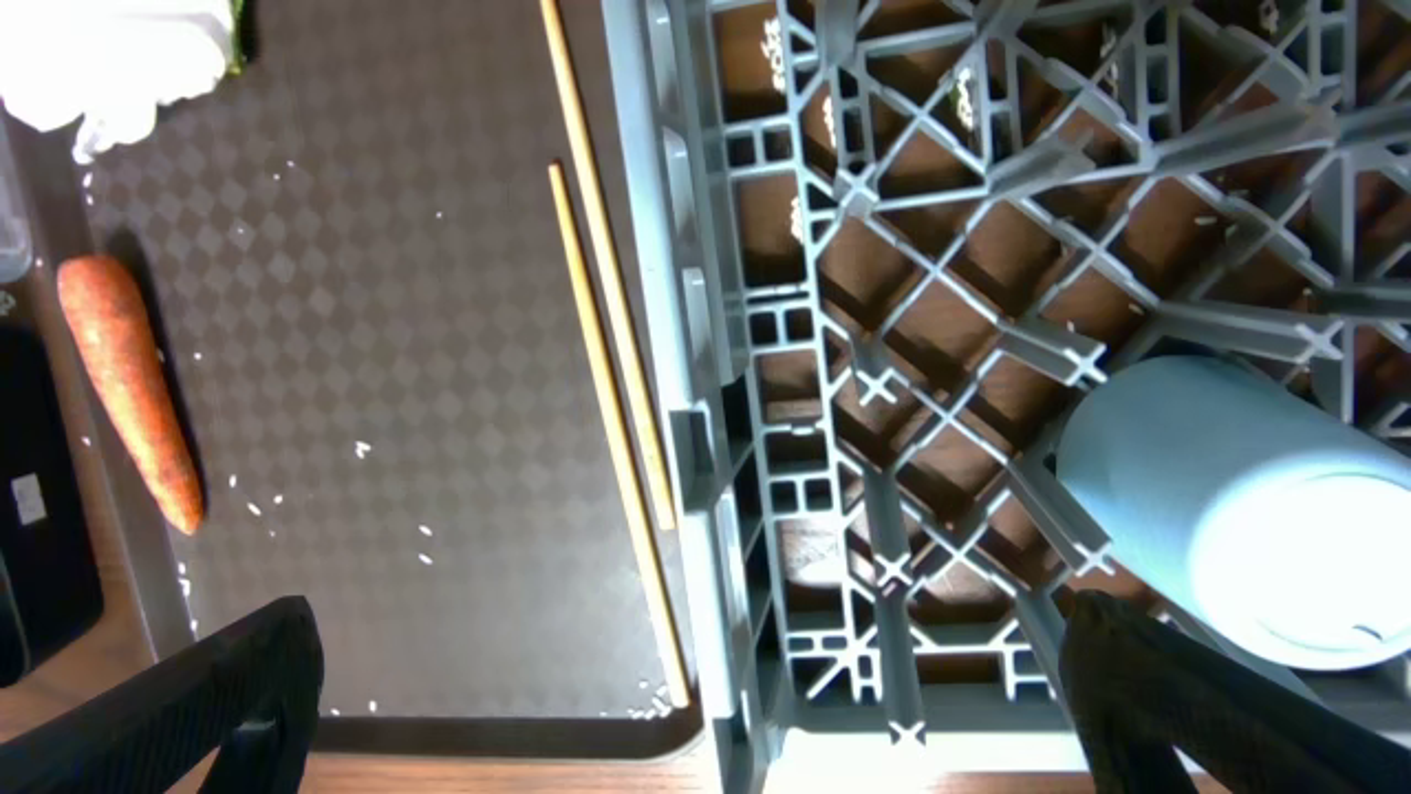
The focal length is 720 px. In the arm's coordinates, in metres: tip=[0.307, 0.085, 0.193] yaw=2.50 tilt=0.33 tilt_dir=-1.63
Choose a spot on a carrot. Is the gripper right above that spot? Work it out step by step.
Carrot: pixel (100, 298)
Spot straight below the gripper: (792, 406)
Error right in the picture: about -0.306 m
Error up in the picture: about 0.042 m
Picture right, in the arm's axes = (cos(yaw), sin(yaw)) = (cos(2.50), sin(2.50)) = (-0.801, 0.598)
Picture up, in the arm's axes = (-sin(yaw), cos(yaw)) = (-0.598, -0.801)
Move = error right * picture right + error up * picture up = -0.306 * (-0.801, 0.598) + 0.042 * (-0.598, -0.801) = (0.220, -0.217) m
Target = tip + move = (0.307, 0.085) + (0.220, -0.217) = (0.527, -0.132) m
Distance to move = sqrt(0.220^2 + (-0.217)^2) = 0.309 m
Lined up (within 0.02 m)? 0.309 >= 0.02, so no
